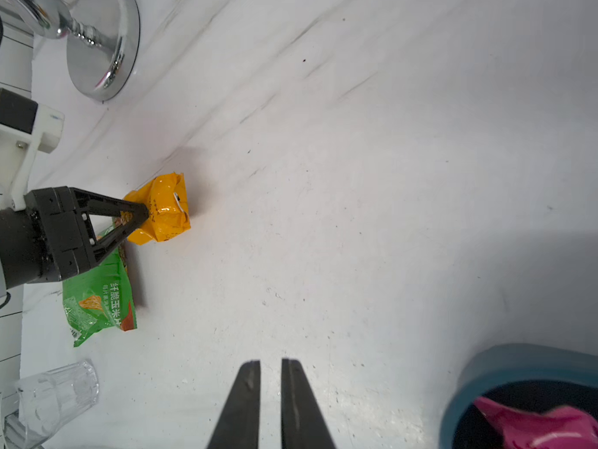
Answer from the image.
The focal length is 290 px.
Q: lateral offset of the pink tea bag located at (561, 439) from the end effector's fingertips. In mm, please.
Probably 139 mm to the right.
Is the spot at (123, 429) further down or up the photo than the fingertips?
In the photo, the spot at (123, 429) appears further down.
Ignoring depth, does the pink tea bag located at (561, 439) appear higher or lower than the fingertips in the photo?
In the photo, the pink tea bag located at (561, 439) appears lower than the fingertips.
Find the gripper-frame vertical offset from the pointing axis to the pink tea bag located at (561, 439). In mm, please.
The gripper should go 67 mm down.
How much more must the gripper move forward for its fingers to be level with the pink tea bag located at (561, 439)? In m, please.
About 0.018 m.
